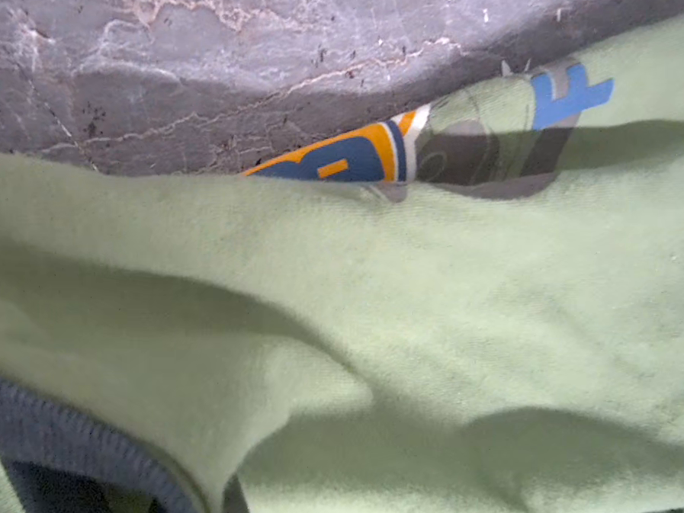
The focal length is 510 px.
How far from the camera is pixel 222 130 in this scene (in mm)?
133

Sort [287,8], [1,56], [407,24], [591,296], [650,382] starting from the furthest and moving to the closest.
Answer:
[650,382] → [591,296] → [407,24] → [287,8] → [1,56]

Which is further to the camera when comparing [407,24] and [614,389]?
[614,389]

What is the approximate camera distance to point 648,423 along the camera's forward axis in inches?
8.42

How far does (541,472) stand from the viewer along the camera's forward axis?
0.178 metres

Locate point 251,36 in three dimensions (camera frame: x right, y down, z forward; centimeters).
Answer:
(-2.5, -5.6, 13.4)

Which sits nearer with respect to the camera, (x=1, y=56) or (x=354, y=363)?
(x=1, y=56)

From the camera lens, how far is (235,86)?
0.437 ft

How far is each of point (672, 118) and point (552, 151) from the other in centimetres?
5.4

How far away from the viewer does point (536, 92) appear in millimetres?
188

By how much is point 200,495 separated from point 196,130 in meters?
0.084

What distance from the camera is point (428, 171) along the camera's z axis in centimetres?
16.8

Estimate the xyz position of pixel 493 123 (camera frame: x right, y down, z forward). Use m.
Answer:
(0.045, -0.040, 0.181)

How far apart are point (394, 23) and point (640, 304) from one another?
0.401ft

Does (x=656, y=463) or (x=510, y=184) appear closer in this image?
(x=510, y=184)

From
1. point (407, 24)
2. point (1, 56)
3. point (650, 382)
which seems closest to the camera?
point (1, 56)

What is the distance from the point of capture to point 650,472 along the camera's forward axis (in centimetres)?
20.3

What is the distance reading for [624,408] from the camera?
20.8cm

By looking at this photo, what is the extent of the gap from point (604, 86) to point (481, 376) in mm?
104

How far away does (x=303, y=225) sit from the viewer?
0.134 m

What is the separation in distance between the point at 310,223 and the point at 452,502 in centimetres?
8.2

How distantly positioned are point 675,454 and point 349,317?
0.444ft

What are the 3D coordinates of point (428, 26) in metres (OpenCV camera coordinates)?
(0.024, -0.065, 0.164)
